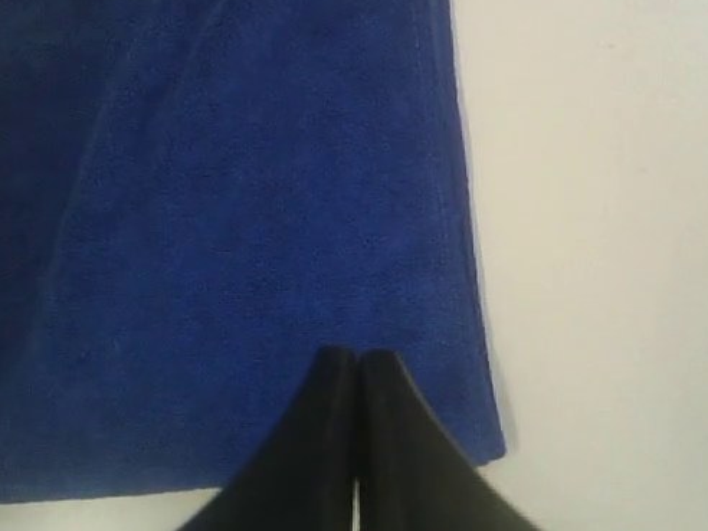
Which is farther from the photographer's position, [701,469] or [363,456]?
[701,469]

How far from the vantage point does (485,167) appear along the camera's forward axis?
0.26 meters

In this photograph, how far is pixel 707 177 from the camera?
0.24m

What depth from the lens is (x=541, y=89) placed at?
25.9 cm

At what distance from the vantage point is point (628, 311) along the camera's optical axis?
241mm

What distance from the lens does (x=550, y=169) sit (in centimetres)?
25.4

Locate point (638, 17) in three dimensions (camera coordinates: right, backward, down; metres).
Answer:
(0.104, -0.257, -0.091)

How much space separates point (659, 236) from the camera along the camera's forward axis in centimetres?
24.3

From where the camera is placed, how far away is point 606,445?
235mm

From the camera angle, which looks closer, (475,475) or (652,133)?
(475,475)

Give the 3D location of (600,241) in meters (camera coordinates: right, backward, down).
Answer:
(0.085, -0.246, -0.009)

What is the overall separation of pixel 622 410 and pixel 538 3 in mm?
151

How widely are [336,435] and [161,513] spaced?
7.67 inches

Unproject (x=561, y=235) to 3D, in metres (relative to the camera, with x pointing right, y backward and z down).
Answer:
(0.073, -0.249, -0.011)

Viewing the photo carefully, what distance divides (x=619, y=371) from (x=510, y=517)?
0.589 ft

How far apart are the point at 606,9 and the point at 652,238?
8.8 cm

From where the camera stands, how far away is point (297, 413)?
0.10 m

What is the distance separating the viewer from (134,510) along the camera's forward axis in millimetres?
263

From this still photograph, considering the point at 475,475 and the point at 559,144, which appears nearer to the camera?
the point at 475,475

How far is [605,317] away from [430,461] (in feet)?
0.57
